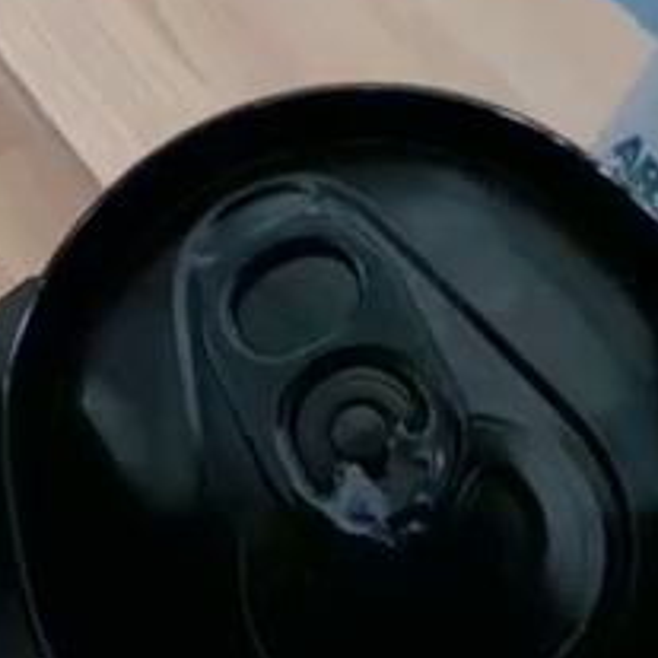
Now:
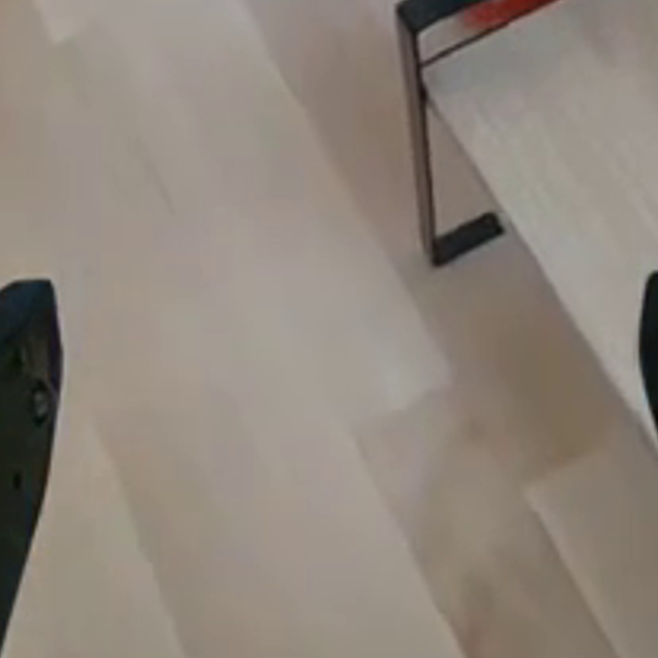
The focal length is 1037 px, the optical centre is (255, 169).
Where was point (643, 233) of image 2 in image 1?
out of view
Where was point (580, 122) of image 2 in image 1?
out of view
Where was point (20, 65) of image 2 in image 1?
out of view
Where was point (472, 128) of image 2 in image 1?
out of view
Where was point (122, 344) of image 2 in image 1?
out of view
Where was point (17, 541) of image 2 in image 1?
on the gripper
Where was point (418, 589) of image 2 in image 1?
out of view
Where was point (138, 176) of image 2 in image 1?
out of view
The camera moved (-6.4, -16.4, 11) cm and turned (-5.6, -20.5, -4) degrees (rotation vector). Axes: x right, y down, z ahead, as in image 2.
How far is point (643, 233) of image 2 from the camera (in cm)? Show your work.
Match in image 1: out of view, so can't triangulate
Depth ≈ 27.2 cm
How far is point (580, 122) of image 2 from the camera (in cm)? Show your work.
Match in image 1: out of view, so can't triangulate
Depth ≈ 28.8 cm
